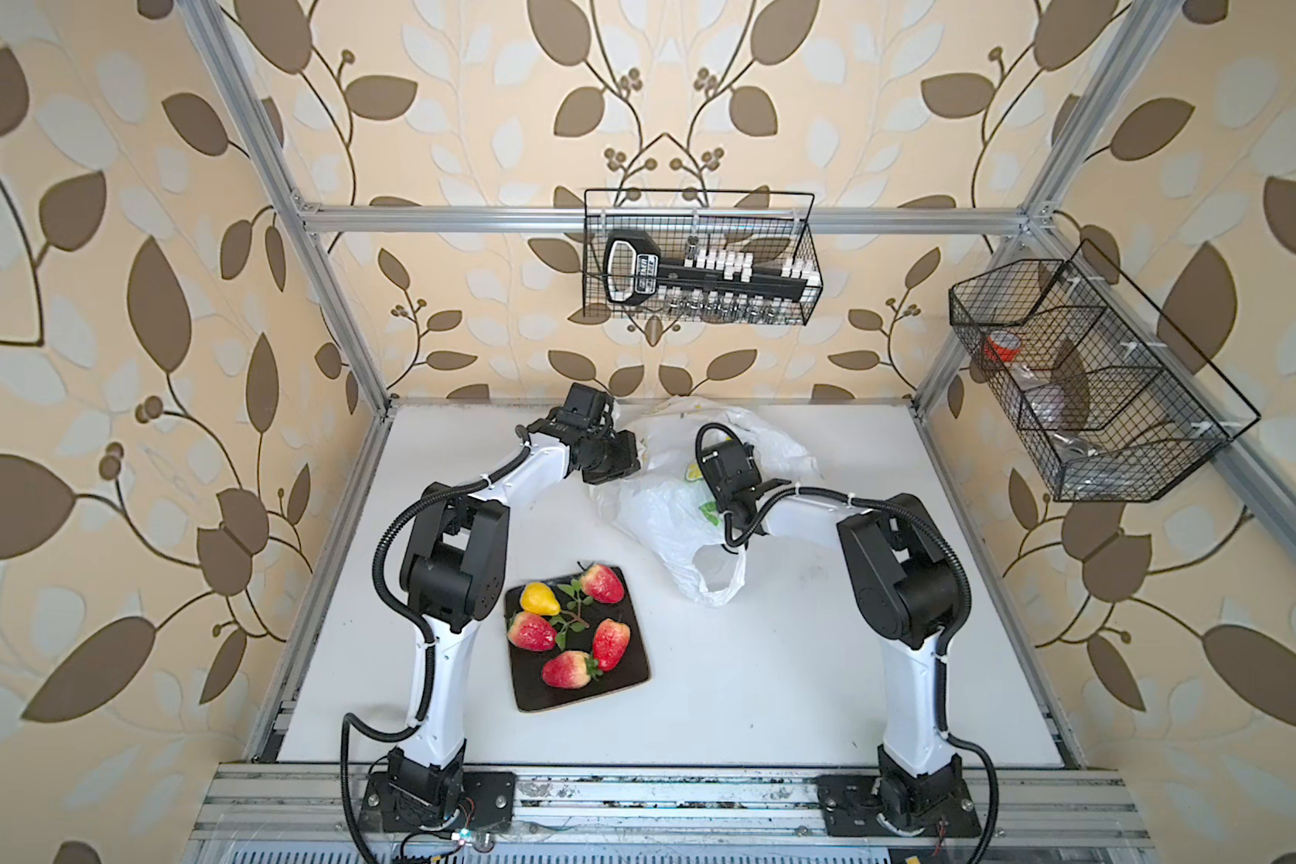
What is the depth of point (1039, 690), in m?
0.89
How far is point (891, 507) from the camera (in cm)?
59.3
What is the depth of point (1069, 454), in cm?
72.8
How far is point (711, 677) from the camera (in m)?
0.86
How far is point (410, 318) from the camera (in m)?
1.11
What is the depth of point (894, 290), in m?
1.06
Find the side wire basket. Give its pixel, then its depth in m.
(1112, 404), 0.739 m
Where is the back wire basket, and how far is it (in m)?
(639, 268), 0.856 m
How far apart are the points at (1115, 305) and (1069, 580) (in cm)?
40.9
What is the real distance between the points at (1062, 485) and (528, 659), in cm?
74.1
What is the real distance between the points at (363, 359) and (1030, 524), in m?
1.27
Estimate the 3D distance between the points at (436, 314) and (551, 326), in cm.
22.3
